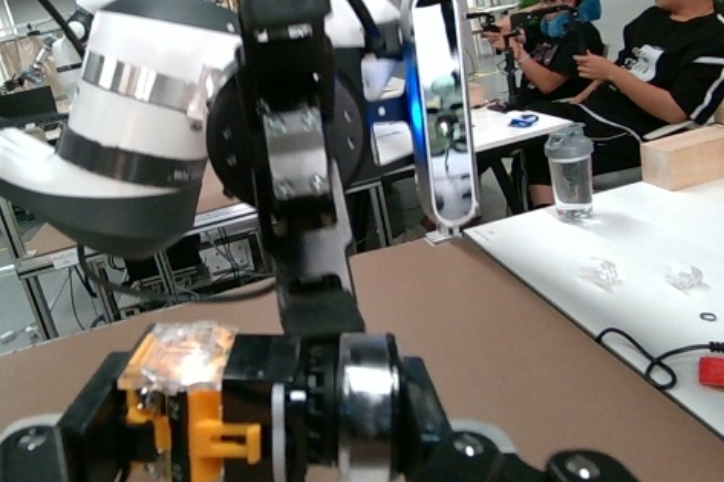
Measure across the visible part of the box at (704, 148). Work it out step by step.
Actual size ~ 11.6 cm
Endpoints: (699, 129), (713, 179)
Size in pixels = sqrt((713 - 699)**2 + (179 - 129)**2) = 52 px
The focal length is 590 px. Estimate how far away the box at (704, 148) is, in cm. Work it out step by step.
Distance = focal length * actual size / size in pixels = 590 * 11.6 / 52 = 131.6 cm
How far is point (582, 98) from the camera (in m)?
2.469
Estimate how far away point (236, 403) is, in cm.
12.5
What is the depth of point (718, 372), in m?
0.733
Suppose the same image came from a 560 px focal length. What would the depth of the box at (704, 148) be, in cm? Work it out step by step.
Distance = focal length * actual size / size in pixels = 560 * 11.6 / 52 = 124.9 cm
